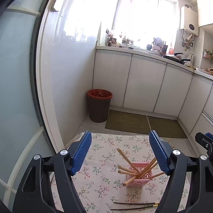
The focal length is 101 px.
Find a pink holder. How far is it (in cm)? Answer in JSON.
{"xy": [140, 176], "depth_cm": 30.3}
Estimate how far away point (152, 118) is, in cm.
129.9
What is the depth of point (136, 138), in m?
0.556
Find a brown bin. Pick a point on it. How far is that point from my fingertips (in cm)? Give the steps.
Where the fingertips would meet: pixel (121, 133), depth ≈ 13.1 cm
Brown bin: pixel (99, 106), depth ≈ 96.0 cm
Forward = object depth - fingertip depth = 96.0 - 13.1 = 82.9 cm
Right of the fingertips ≈ -20.9 cm
Down from the fingertips ≈ -4.7 cm
Total distance = sqrt(forward^2 + right^2 + down^2) = sqrt(82.9^2 + (-20.9)^2 + (-4.7)^2) = 85.6 cm
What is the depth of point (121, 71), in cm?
105.8
